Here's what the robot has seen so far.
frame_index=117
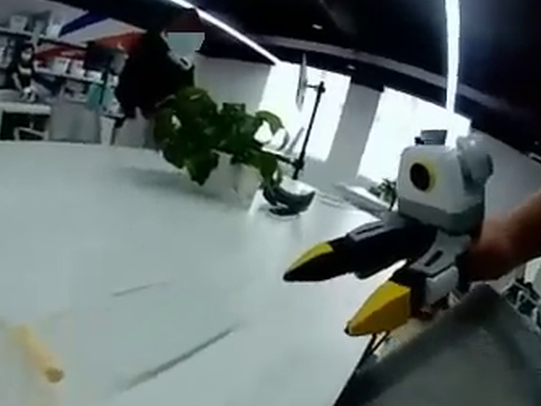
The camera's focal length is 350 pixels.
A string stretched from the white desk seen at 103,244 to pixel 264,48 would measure 6.14 m.
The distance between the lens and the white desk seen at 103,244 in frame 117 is 0.43 m.
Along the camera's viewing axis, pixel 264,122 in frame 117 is 0.94 m out.
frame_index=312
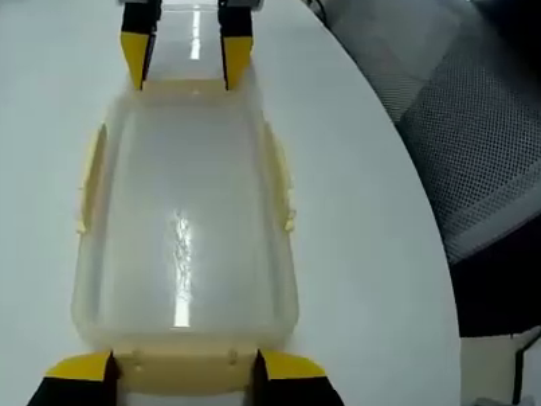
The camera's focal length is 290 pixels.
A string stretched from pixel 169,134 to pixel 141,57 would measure 0.07 m.
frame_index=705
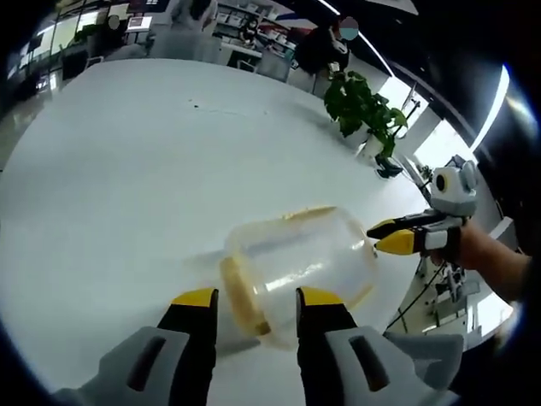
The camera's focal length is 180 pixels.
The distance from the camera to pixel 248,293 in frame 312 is 0.13 m.
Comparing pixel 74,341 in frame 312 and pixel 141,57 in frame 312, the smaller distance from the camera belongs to pixel 74,341 in frame 312.
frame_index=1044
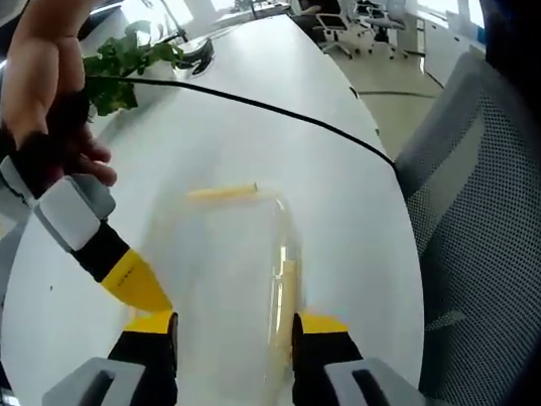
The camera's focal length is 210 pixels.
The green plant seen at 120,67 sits 0.38 m from the camera.
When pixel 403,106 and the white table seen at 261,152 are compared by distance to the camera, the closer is the white table seen at 261,152.
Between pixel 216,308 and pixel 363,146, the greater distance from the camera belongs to pixel 363,146.
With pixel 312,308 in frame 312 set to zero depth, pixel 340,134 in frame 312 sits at 0.08 m.
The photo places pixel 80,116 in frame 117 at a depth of 2.37 m.
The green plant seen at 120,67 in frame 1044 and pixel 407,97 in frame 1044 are 2.12 m apart.
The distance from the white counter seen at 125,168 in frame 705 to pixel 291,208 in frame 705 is 0.26 m.
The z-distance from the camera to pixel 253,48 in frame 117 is 5.85 m.
